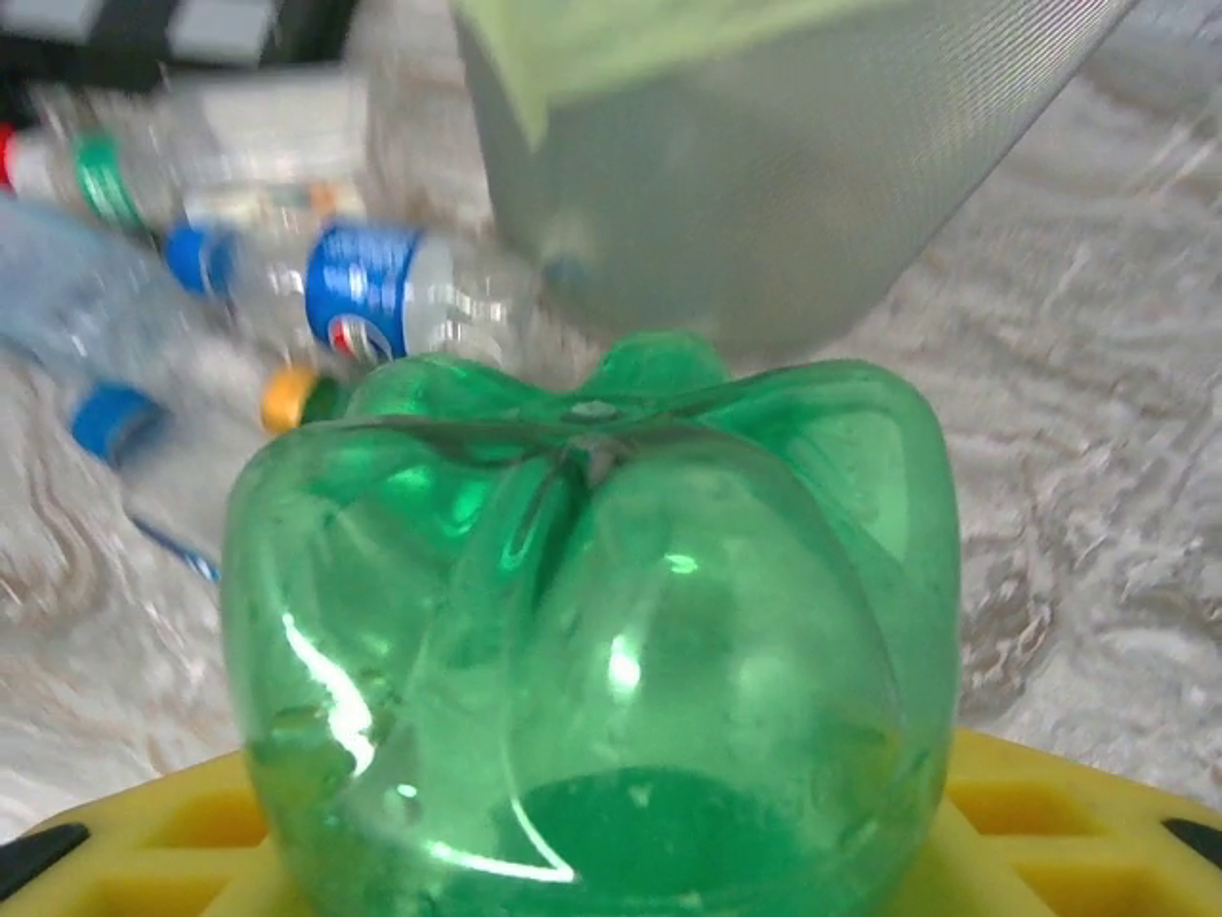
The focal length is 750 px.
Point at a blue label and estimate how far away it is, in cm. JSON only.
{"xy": [358, 268], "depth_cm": 29.0}
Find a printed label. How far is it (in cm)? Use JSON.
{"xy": [100, 176], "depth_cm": 31.8}
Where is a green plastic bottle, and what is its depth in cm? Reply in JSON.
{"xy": [604, 648], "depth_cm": 5.7}
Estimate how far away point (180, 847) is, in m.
0.061
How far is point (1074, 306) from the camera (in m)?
0.381
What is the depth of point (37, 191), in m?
0.323
